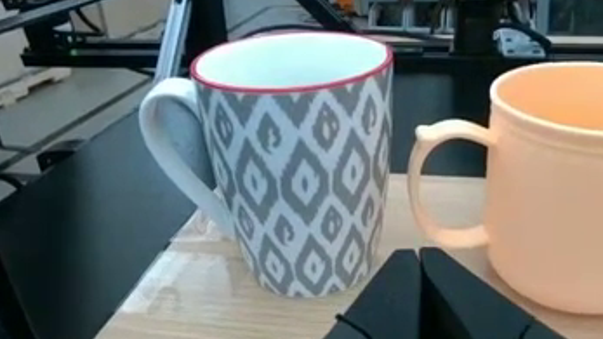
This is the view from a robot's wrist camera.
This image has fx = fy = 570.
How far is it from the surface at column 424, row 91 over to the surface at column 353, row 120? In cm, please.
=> approx. 42.1 cm
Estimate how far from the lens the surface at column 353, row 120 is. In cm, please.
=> approx. 21.3 cm
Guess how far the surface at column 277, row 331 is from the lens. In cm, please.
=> approx. 24.2 cm
